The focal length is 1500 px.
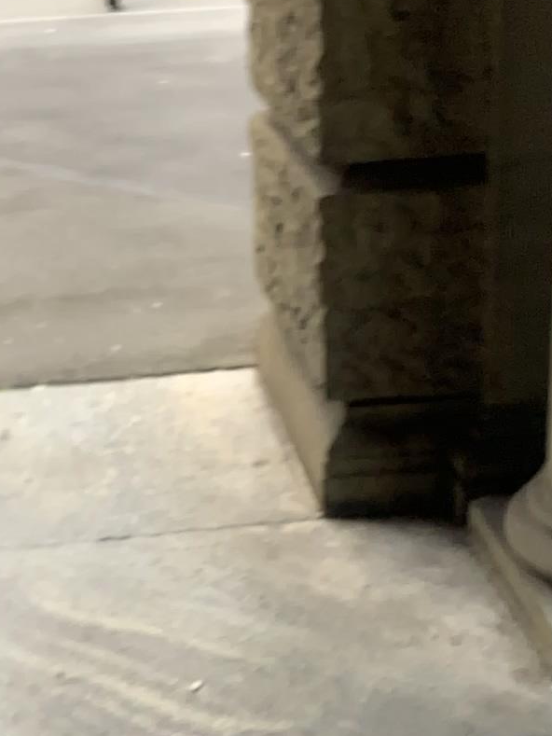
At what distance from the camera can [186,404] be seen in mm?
3888

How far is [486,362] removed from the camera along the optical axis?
3.22m

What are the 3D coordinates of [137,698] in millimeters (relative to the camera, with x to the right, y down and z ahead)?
(-242, 575, 2603)

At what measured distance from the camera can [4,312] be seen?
4647mm

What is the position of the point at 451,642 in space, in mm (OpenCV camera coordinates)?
(317, 496, 2743)

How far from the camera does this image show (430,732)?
8.17ft

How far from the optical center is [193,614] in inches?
113

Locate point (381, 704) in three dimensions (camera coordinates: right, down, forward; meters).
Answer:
(0.18, 0.57, 2.57)

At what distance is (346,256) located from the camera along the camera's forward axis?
311 centimetres

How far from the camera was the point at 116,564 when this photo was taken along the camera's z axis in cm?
306

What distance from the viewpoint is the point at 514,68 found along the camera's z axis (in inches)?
118

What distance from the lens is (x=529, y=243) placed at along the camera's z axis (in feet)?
10.2
